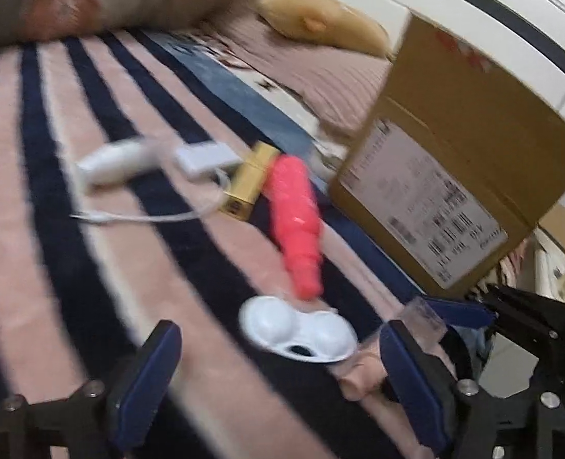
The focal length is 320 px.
Could you estimate how far the striped blanket located at (25, 211) is from the camera? Roughly is fine. Answer: 14cm
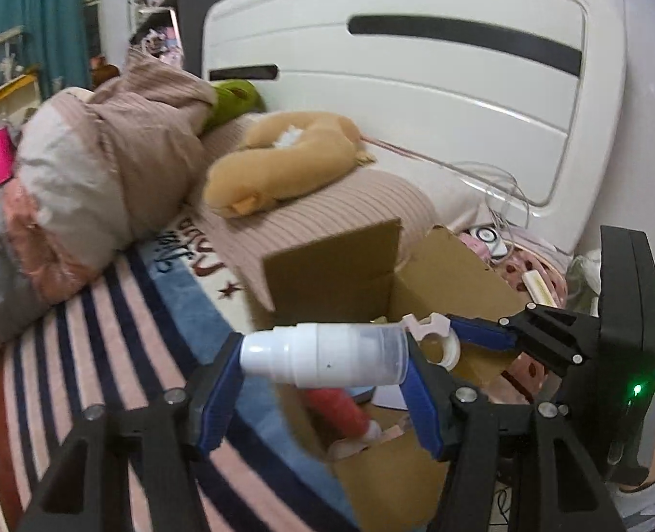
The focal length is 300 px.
Could you estimate how far the open cardboard box located at (441, 272) is from the camera? Roughly is fine. Answer: 26cm
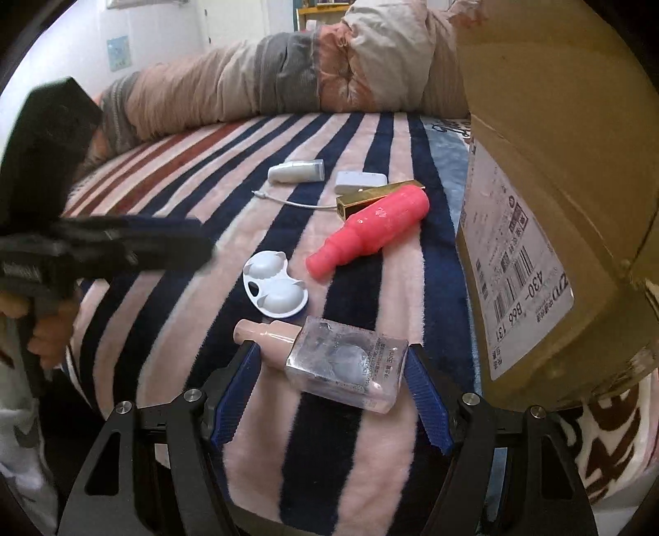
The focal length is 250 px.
Could you estimate how far pixel (134, 168) is from the camera? Roughly is fine. Answer: 40cm
